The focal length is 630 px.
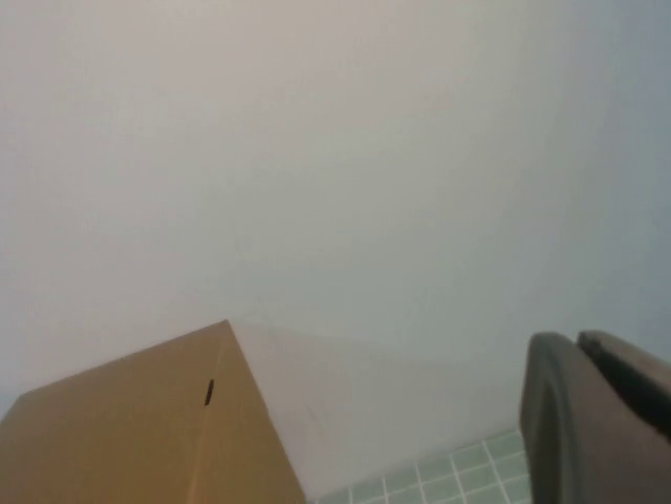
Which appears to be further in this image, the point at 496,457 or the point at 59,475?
the point at 496,457

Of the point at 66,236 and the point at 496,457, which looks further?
the point at 496,457

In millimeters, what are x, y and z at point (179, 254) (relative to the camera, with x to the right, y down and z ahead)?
(-169, -13, 733)

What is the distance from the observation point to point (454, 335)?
80.4 centimetres

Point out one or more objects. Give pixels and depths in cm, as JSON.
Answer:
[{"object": "plain pale wall", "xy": [316, 156], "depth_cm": 69.5}]

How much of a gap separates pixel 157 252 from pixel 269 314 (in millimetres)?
153

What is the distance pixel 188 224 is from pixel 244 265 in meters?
0.081

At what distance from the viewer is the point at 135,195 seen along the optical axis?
2.301 ft

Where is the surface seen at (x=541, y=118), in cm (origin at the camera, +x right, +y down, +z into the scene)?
(23.6, -16.2, 69.8)

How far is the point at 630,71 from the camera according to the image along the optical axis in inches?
27.13

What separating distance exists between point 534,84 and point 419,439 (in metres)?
0.477

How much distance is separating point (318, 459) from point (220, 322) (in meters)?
0.243

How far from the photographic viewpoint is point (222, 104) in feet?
2.185

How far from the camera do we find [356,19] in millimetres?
640

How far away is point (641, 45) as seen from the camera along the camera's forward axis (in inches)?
26.77

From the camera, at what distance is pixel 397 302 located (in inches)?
30.65

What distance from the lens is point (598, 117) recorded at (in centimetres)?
70.4

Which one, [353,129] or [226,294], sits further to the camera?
[226,294]
